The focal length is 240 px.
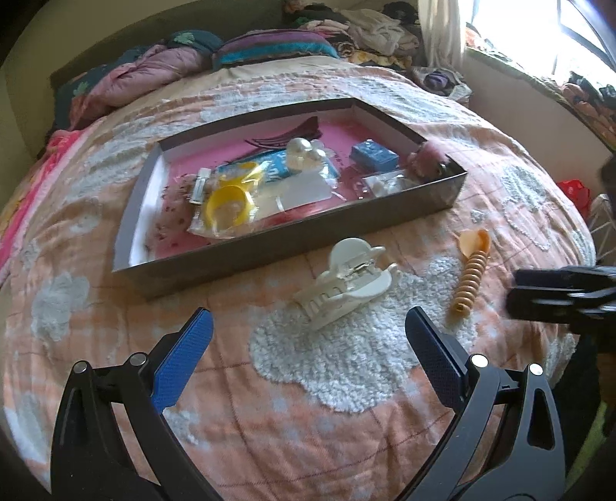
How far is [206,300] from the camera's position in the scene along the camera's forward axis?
0.152m

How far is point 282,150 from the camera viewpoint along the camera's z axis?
0.878 ft

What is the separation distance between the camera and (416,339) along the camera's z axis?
9.4 cm

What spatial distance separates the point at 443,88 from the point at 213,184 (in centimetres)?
158.5

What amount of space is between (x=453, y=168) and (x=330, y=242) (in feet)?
0.479

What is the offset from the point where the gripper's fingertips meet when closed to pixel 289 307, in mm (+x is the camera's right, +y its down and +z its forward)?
(-12, 6, 21)

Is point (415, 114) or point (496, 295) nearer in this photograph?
point (496, 295)

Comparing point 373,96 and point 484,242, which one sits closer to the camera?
point 484,242

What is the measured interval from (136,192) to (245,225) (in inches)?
5.25

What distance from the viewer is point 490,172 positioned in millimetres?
247

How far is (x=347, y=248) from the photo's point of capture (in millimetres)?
141

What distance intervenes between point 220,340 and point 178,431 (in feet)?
0.238

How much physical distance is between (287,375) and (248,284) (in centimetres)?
6.7

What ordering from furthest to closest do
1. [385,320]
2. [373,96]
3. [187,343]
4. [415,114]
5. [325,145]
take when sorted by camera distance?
[373,96]
[415,114]
[325,145]
[385,320]
[187,343]

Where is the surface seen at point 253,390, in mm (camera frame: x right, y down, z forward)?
(-32, 86, 119)

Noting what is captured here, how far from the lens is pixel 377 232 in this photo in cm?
18.9

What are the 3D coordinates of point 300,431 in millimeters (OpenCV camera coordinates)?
(-4, 106, 105)

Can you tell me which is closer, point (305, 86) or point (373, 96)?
point (373, 96)

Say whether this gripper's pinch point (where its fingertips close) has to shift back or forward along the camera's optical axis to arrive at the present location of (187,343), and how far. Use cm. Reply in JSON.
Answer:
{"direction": "back", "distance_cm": 4.9}

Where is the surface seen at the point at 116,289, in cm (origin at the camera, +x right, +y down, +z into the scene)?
(-16.6, 3.8, 15.5)

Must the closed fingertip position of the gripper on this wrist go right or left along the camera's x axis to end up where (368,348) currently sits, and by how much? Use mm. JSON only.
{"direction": "right", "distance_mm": 39}

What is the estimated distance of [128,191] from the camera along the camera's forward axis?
0.783ft

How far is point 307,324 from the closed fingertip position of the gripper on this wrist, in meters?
0.022

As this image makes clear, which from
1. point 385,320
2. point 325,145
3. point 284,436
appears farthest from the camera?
point 325,145

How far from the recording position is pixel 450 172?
19.3 centimetres

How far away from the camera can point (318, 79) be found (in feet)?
1.770

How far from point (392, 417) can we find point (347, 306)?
0.078 m
